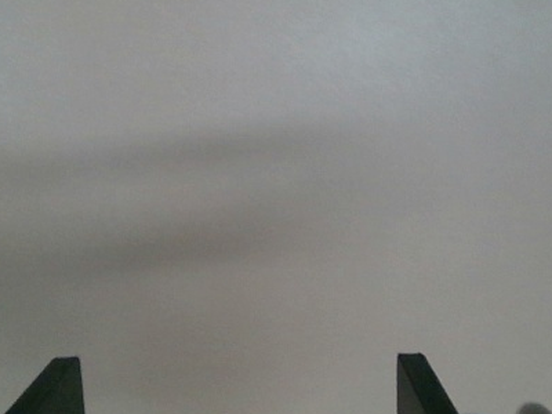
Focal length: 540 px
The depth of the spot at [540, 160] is 21 in.
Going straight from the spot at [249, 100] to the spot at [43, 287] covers 12 in.
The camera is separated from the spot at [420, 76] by 21 in.
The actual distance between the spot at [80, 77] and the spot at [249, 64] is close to 7 in.
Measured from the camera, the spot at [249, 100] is 21 in away.
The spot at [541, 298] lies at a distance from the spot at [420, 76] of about 11 in.
